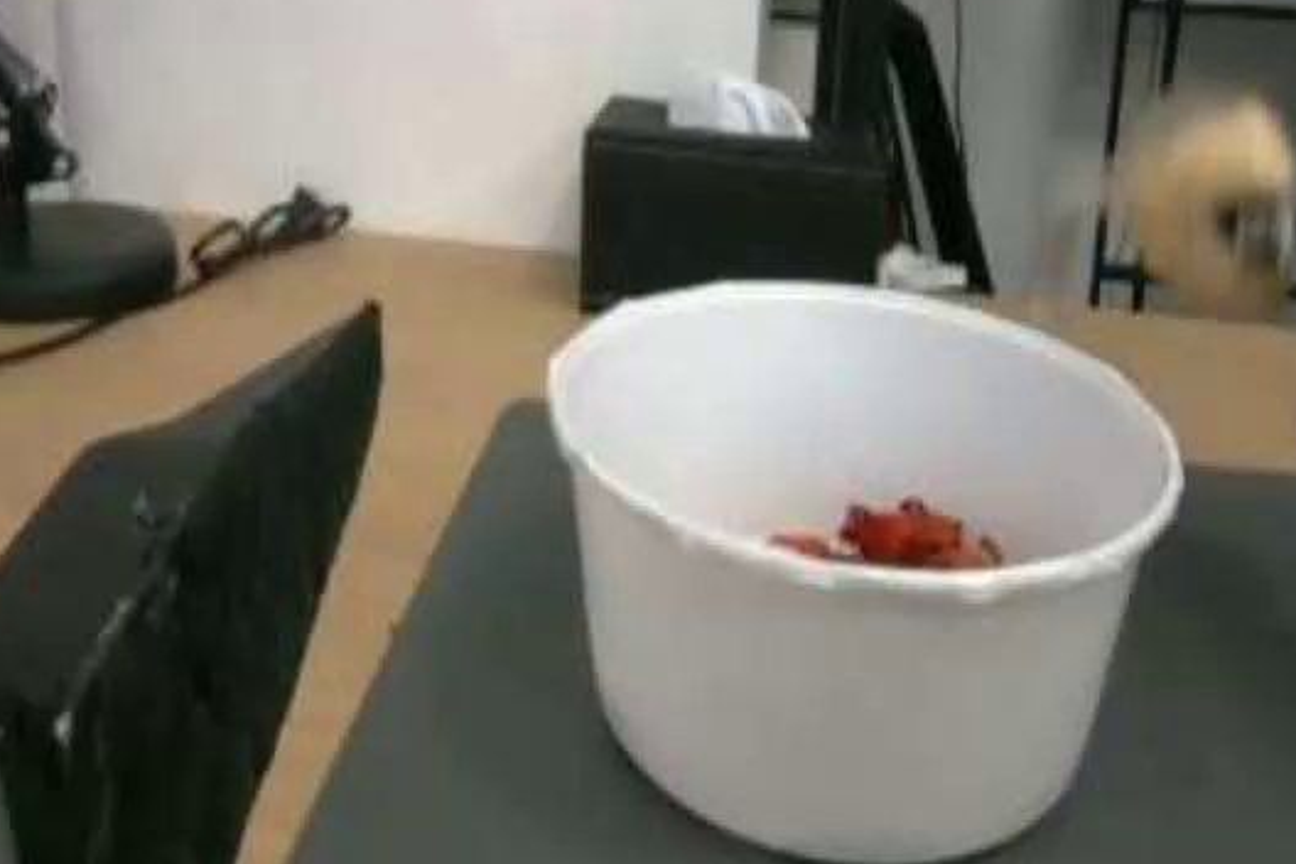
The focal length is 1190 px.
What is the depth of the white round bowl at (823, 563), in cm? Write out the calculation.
True size ≈ 17.9 cm
Endpoints: (575, 481), (1109, 658)
Size in pixels = √((1109 − 575)² + (658 − 481)²) = 563 px
Distance from the camera = focal length × true size ÷ size in pixels = 1190 × 17.9 ÷ 563 = 37.8 cm
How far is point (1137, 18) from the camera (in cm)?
287.1
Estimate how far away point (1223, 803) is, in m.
0.427
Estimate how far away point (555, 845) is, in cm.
38.8
